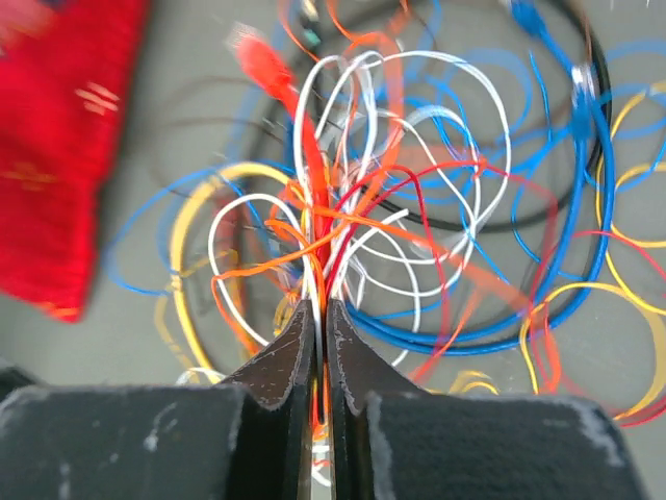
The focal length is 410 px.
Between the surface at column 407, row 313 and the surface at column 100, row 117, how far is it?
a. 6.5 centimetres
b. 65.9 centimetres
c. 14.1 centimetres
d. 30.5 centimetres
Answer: d
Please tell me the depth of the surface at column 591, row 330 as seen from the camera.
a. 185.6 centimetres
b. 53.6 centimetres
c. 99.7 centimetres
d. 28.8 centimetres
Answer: d
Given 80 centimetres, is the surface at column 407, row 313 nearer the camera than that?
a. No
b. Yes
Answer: b
